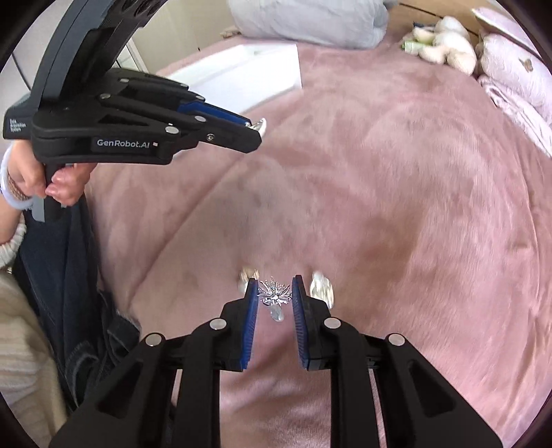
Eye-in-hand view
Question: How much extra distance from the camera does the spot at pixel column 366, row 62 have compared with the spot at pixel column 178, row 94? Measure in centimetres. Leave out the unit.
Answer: 26.8

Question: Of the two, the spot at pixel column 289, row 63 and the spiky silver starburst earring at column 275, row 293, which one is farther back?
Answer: spot at pixel column 289, row 63

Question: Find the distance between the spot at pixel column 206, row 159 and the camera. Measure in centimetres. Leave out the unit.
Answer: 28.4

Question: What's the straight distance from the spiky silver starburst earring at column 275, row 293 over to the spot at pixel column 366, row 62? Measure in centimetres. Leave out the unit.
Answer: 60.4

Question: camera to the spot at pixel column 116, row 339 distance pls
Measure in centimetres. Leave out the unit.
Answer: 16.7

